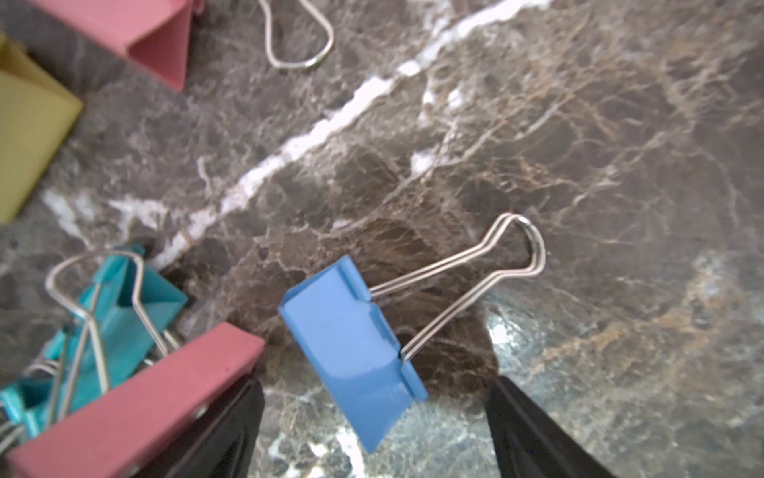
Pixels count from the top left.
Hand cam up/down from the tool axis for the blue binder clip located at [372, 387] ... Up.
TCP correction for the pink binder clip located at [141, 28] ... 5.9 centimeters left, 10.2 centimeters up.
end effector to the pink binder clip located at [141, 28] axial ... 2.1 centimeters.
